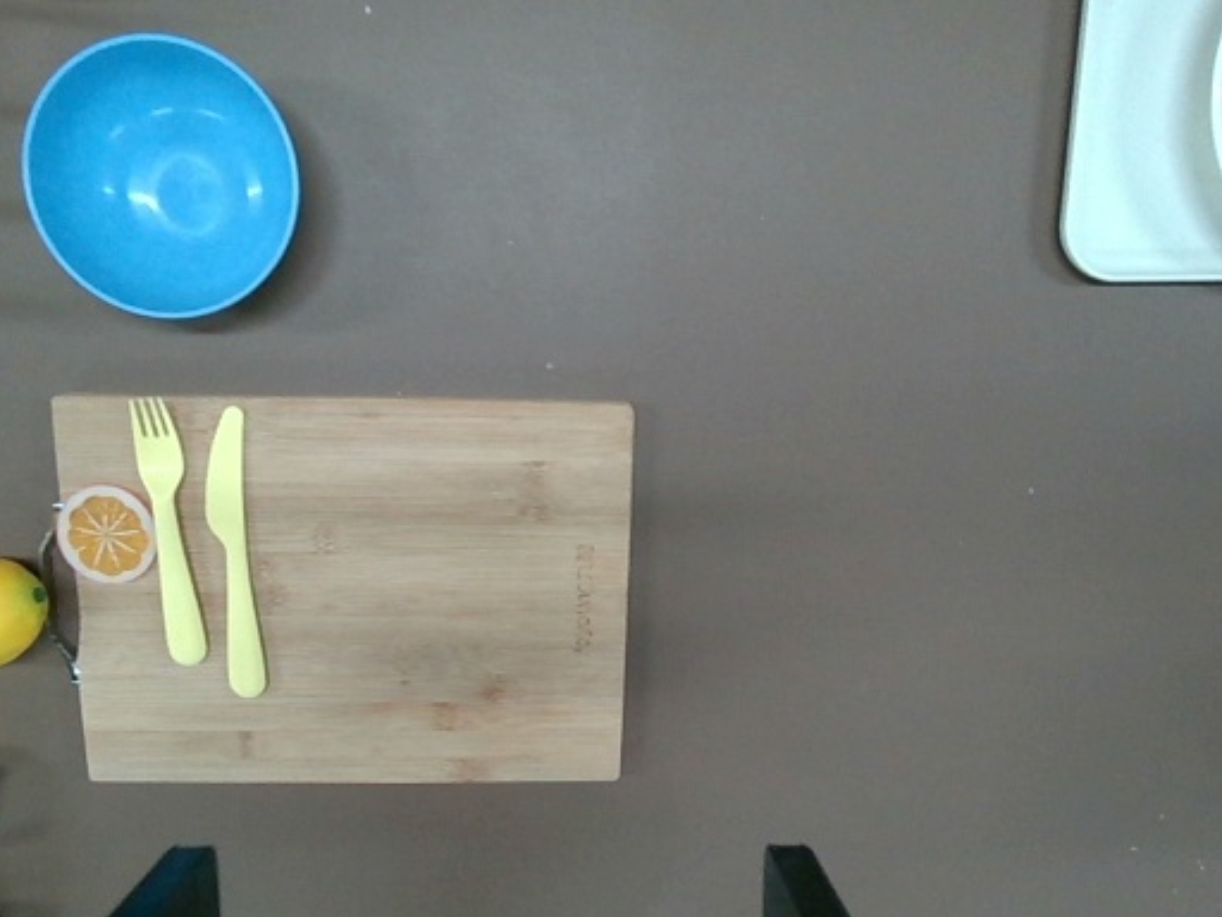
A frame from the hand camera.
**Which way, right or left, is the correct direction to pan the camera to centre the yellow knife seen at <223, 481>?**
left

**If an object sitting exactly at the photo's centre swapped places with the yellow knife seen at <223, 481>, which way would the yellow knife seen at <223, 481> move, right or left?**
right

